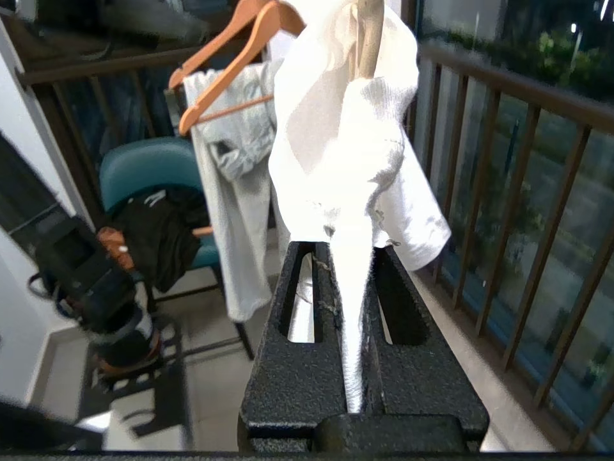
Operator: How far is the teal chair at column 146, row 166 from where the picture was taken?
Options: 1.52 metres | 0.68 metres | 2.27 metres | 1.01 metres
Robot: 1.52 metres
Operator: How far is the teal chair at column 146, row 166 away from the surface at column 150, row 421?
Options: 0.40 metres | 1.15 metres | 0.67 metres
Robot: 1.15 metres
Operator: How far is the surface at column 254, row 134 from me, looking through this camera?
Options: 1.91 metres | 1.01 metres
Robot: 1.01 metres
Operator: Does the surface at column 29, row 55 sit beyond the 0.7 metres mark from the camera?
Options: Yes | No
Robot: Yes
Operator: depth check: the surface at column 122, row 166 vs the surface at column 240, row 181, which is farther
Options: the surface at column 122, row 166 | the surface at column 240, row 181
Robot: the surface at column 122, row 166
Operator: How much further away from here is the surface at column 182, row 263 than the surface at column 150, row 421?
Options: 1.43 metres | 0.80 metres
Robot: 0.80 metres
Operator: If I'm looking through this camera, how far away is the surface at column 181, row 267?
Options: 1.93 metres | 1.35 metres
Robot: 1.35 metres
